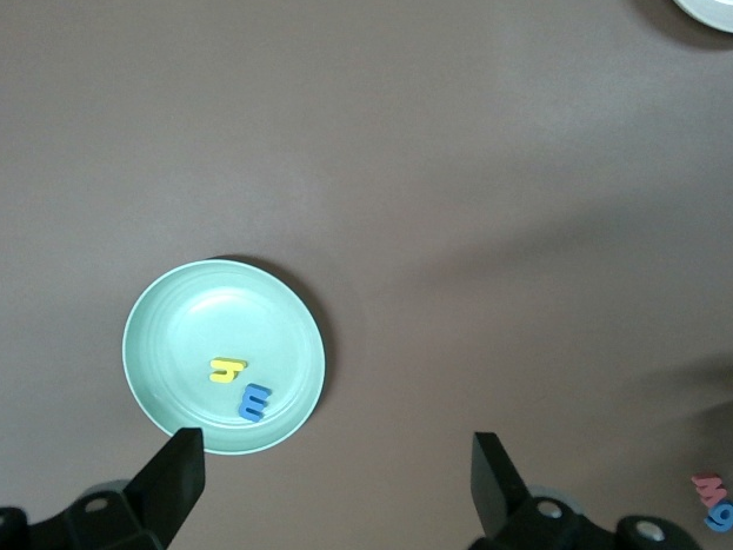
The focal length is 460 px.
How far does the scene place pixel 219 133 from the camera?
0.428 meters

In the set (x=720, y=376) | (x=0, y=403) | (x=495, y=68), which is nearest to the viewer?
(x=495, y=68)

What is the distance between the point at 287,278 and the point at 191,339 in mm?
118

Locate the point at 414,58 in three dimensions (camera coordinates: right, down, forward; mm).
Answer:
(43, -194, 410)

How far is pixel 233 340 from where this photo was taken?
1.505ft

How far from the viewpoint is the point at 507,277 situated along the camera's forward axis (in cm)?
44.2

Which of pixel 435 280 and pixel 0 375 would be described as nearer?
pixel 435 280

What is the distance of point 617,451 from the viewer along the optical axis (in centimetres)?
47.1

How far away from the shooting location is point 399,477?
48.5cm

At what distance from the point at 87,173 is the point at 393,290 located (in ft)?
1.039

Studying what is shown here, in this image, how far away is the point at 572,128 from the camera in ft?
1.365

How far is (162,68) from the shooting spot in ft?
1.377

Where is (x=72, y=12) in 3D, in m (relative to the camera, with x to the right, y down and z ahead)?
(-0.266, -0.237, 0.414)

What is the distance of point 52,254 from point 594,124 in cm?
53.8

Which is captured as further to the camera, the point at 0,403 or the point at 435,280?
the point at 0,403

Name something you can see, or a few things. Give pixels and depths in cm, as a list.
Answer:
- green plate (159,330): 45.5 cm

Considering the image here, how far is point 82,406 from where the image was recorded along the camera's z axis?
1.586 ft

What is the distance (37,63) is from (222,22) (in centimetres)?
17.9
